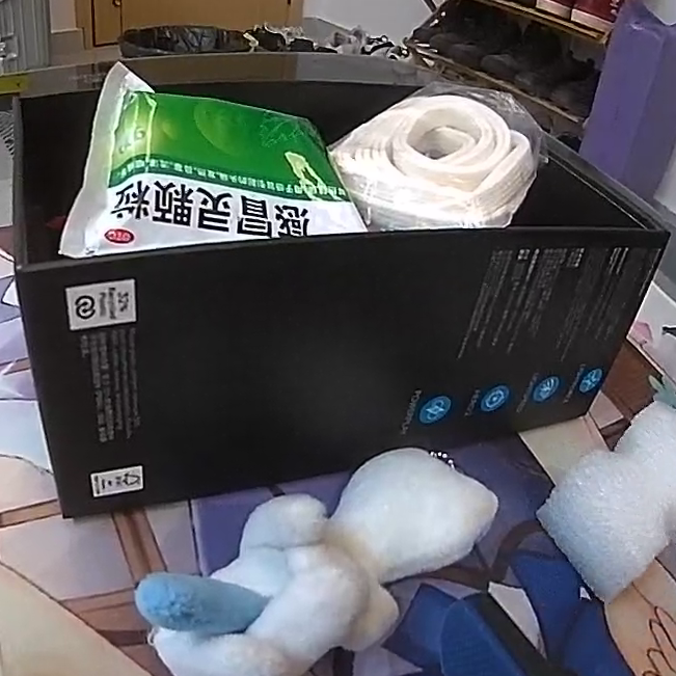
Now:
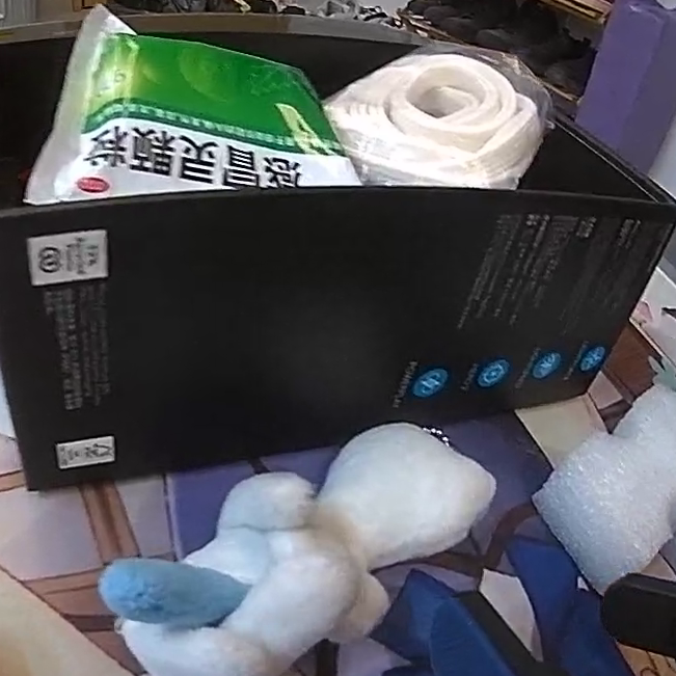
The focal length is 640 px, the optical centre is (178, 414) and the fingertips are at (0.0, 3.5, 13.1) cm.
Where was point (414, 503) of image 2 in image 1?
[421, 521]
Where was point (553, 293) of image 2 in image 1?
[548, 321]
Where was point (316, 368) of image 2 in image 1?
[327, 399]
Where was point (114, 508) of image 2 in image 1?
[144, 533]
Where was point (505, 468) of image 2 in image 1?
[508, 487]
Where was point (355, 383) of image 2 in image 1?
[364, 412]
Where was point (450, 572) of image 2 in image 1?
[458, 586]
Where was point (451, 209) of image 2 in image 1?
[448, 249]
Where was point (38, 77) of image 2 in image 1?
[65, 135]
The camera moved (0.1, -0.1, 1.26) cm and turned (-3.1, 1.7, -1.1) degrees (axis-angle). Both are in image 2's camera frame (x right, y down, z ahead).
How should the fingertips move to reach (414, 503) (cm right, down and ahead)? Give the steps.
Match in image 1: (421, 521)
Lens distortion: too large to triangulate
Depth by eye ≈ 13.1 cm
Right of the camera ≈ 5.1 cm
Down from the camera ≈ 1.9 cm
Offset = (right, down, depth) - fingertips = (5.1, 1.9, 13.1) - (0.0, 3.5, 13.1) = (5.1, -1.6, 0.0) cm
If I closed now, would that point be between the fingertips? no
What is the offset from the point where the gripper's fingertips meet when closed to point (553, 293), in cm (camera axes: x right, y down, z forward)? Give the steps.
Match in image 1: (548, 321)
Lens distortion: too large to triangulate
Depth by eye ≈ 13.9 cm
Right of the camera ≈ 9.5 cm
Down from the camera ≈ -3.0 cm
Offset = (right, down, depth) - fingertips = (9.5, -3.0, 13.9) - (0.0, 3.5, 13.1) = (9.5, -6.5, 0.8) cm
If I closed now, would that point be between the fingertips? no
